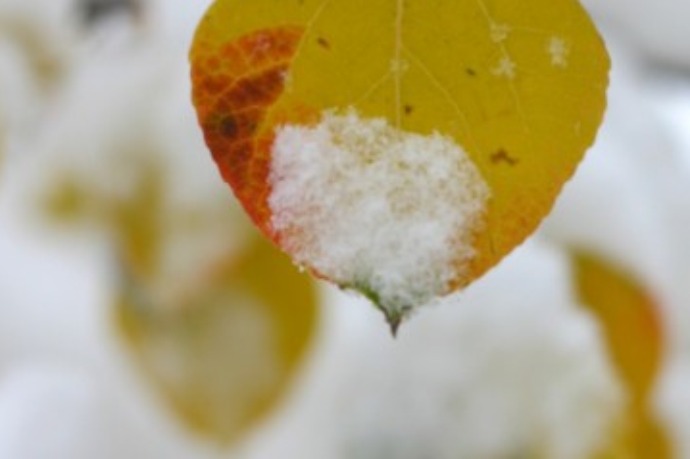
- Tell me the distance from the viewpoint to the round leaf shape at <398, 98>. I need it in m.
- 0.245 meters
